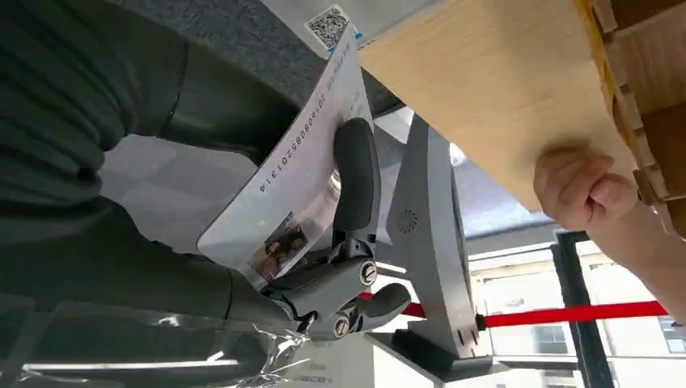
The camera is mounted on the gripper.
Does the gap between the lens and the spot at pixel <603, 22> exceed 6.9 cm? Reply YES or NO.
YES

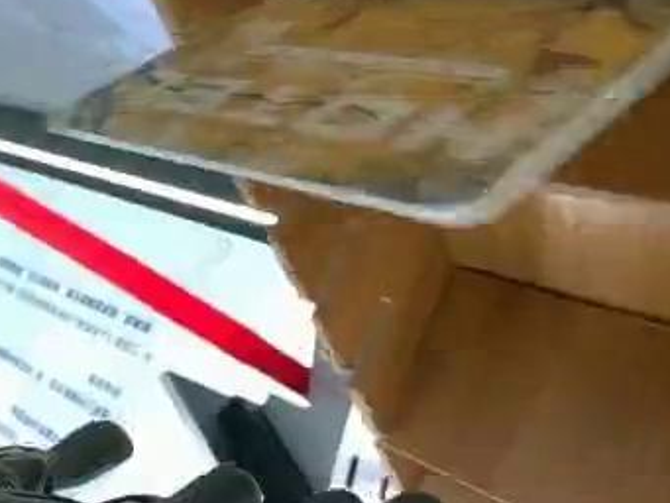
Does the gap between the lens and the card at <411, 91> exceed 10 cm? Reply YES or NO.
NO

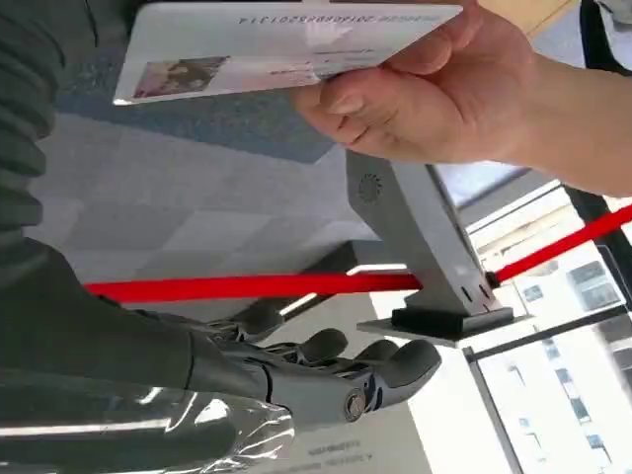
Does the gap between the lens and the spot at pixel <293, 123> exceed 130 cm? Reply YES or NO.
YES

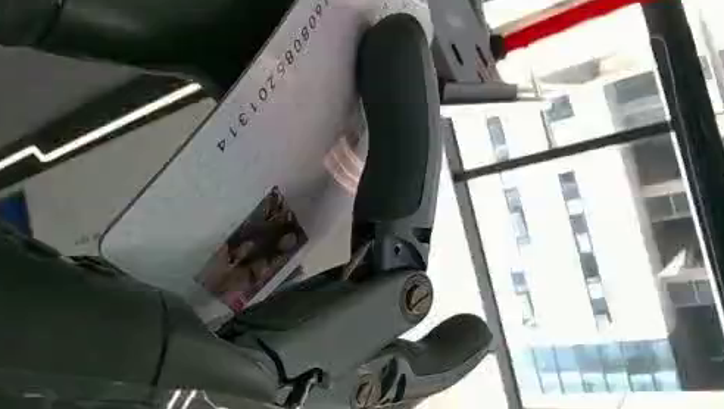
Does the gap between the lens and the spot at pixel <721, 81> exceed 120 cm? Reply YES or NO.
YES

